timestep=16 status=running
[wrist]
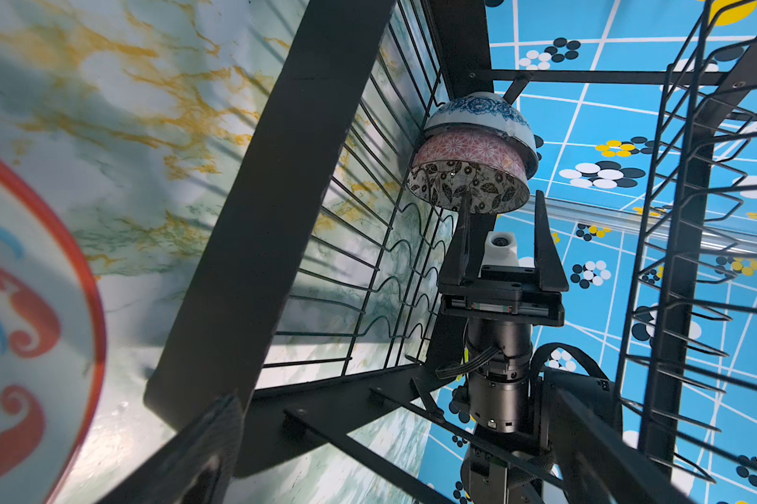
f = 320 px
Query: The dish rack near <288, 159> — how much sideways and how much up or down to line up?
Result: I'd say 42 millimeters left and 53 millimeters up.
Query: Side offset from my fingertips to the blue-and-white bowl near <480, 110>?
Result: It's 79 millimeters right.
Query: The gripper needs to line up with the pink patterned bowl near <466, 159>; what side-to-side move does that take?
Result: Estimate: 64 millimeters right.
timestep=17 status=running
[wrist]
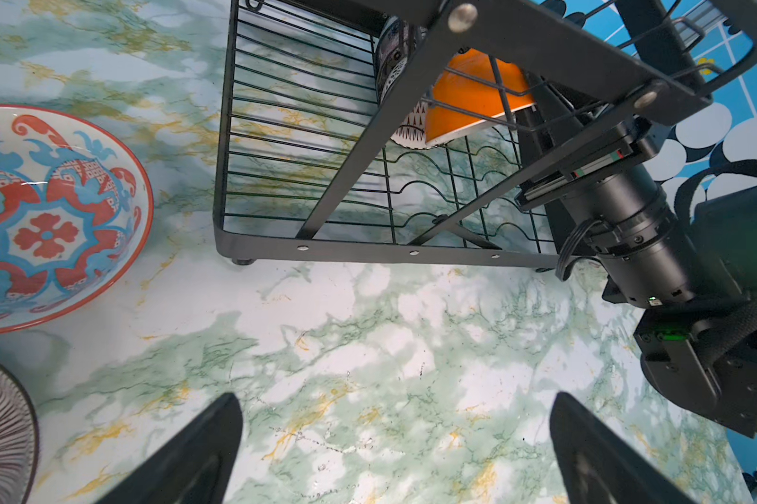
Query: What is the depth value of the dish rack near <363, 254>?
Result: 262 millimeters, roughly.
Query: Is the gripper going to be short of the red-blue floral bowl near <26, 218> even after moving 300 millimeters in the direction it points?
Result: No
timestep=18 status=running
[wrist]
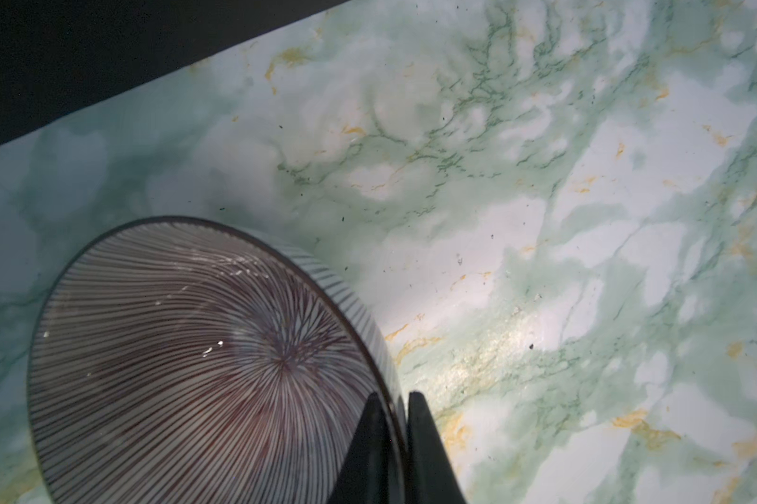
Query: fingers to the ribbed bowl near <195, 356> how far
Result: It measures 88 millimeters.
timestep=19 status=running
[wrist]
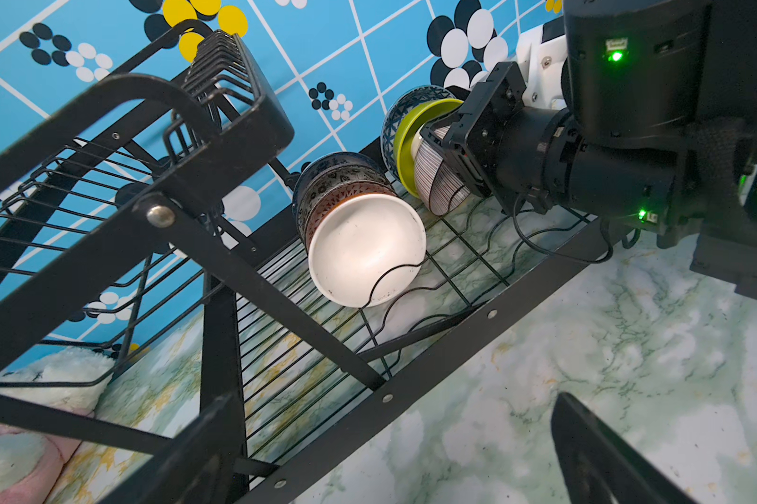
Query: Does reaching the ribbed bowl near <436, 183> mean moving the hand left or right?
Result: From what I can see, right.
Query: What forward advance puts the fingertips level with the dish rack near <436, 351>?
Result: The dish rack near <436, 351> is 105 millimeters ahead.
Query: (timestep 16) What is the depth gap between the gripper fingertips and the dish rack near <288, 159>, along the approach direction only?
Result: That'd be 70 millimeters.
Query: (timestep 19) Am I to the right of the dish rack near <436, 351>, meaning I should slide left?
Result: No
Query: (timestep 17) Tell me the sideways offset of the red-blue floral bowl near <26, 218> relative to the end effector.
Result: Probably 240 millimeters left.
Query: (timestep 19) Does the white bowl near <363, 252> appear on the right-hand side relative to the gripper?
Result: No
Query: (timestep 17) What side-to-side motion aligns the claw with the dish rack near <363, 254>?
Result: 21 millimeters left, approximately.
